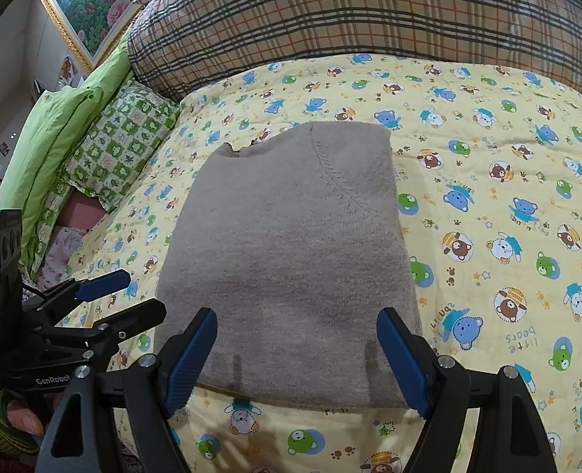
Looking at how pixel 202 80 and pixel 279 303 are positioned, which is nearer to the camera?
pixel 279 303

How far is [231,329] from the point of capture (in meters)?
0.171

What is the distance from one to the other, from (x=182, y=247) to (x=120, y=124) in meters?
0.537

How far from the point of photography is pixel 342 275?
0.156m

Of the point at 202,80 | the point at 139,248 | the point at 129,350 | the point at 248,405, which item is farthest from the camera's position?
the point at 202,80

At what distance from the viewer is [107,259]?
1.293ft

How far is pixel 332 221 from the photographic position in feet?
0.569

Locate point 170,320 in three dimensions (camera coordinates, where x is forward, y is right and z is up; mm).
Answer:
(193, -107, -73)

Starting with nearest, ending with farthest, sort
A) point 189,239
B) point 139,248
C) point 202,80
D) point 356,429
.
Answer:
point 356,429 < point 189,239 < point 139,248 < point 202,80

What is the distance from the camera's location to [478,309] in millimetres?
152

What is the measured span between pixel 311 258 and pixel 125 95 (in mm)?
714

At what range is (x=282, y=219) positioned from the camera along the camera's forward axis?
0.187 metres

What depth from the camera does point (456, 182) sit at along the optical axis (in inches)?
8.91

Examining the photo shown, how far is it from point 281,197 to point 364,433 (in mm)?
197

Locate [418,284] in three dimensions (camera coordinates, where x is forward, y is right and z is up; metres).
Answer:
(0.185, 0.106, -0.040)

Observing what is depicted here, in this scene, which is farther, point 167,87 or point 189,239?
point 167,87

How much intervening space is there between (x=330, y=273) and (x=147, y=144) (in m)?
0.614

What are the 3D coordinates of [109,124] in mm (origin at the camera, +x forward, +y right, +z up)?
(478, -478, 298)

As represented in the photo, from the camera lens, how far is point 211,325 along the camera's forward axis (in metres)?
0.109

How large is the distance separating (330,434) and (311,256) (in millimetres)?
135

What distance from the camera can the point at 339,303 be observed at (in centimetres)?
15.4

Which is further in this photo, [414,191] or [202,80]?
[202,80]

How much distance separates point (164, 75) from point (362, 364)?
2.510 ft
